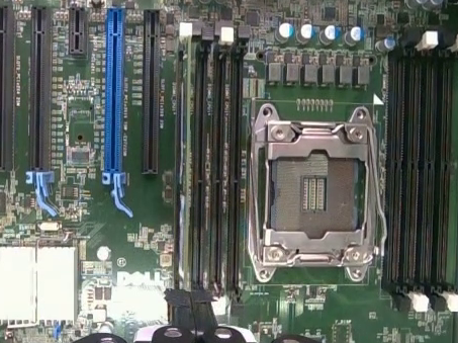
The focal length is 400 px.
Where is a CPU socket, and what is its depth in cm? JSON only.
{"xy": [316, 215], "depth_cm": 23.3}
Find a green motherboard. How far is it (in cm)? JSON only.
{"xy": [69, 244], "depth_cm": 22.9}
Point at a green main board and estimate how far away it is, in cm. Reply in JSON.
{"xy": [348, 315], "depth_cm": 23.8}
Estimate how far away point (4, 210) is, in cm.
22.7
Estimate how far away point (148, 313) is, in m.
0.232
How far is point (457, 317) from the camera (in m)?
0.240
